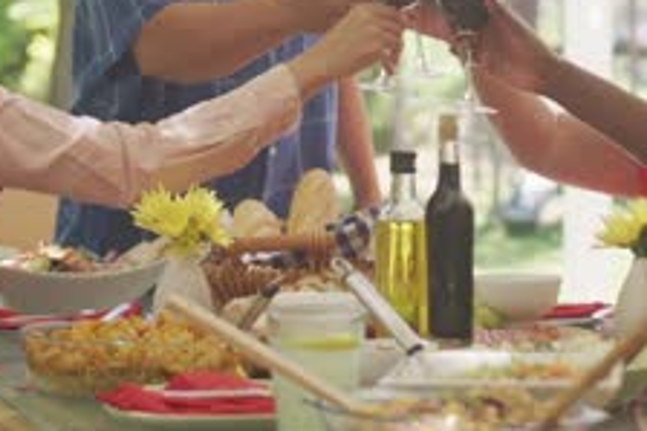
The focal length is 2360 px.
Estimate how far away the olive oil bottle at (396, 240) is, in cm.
268.6
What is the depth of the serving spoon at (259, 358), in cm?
190.9
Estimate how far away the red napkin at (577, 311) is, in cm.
293.9
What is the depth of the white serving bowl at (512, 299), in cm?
281.1
